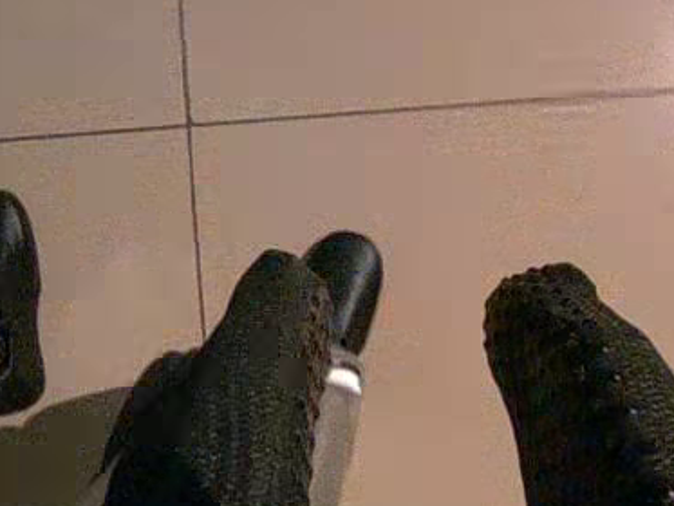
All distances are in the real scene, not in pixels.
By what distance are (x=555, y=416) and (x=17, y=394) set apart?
633 mm

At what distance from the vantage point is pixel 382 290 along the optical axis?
2.060 ft

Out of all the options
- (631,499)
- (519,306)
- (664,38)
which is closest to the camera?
(631,499)

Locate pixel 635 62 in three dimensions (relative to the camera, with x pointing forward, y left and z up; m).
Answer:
(0.615, -0.261, 0.166)

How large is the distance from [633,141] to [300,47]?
30.1cm

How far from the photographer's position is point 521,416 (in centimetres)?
8.7

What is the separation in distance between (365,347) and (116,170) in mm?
265

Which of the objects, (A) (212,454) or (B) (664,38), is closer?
(A) (212,454)

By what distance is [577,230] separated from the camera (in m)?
0.624

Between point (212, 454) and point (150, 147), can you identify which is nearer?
point (212, 454)

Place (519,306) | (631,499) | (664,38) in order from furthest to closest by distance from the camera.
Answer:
(664,38)
(519,306)
(631,499)

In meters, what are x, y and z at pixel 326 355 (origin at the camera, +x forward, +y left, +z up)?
(0.091, 0.001, -0.013)

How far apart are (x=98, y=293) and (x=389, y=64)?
0.320m

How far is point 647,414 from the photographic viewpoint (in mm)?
65

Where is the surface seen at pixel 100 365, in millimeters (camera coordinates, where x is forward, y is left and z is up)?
(637, 204, -97)

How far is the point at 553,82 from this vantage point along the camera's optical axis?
0.617 metres

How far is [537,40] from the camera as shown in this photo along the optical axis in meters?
0.614

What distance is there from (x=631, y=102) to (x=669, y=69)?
0.044 metres

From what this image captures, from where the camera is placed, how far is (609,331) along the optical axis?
7.7 centimetres

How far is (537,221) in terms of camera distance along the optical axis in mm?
624

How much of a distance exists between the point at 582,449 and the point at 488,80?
1.912 feet

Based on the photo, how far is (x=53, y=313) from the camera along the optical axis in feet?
2.089
